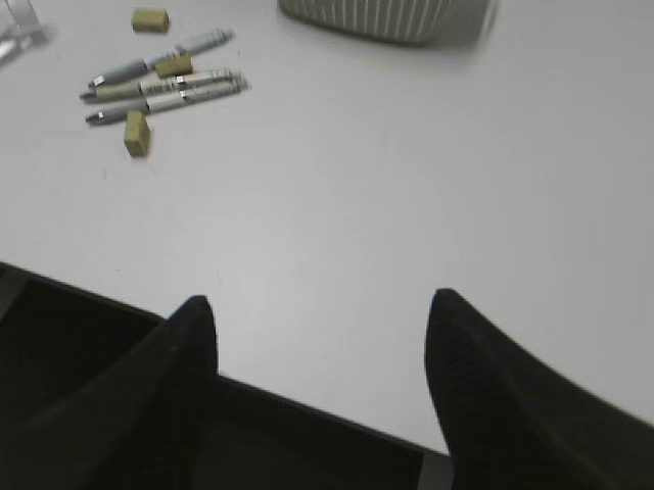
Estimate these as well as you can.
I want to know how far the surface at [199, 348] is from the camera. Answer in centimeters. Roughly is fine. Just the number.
10

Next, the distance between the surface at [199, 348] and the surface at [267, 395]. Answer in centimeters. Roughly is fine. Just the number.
24

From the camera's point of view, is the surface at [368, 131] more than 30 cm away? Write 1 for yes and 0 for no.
1

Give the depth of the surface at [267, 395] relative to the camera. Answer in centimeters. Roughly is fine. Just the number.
33

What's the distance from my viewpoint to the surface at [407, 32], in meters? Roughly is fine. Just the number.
0.48

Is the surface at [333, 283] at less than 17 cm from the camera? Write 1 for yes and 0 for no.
0

